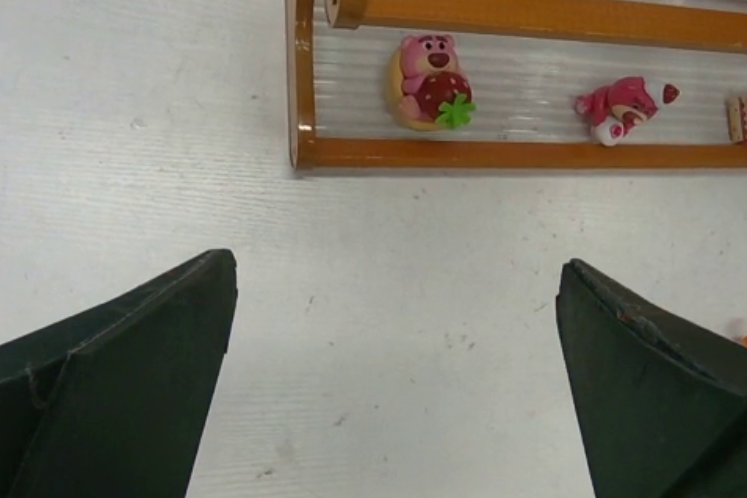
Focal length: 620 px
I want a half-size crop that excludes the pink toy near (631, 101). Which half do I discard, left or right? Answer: Right
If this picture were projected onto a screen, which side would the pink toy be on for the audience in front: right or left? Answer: Right
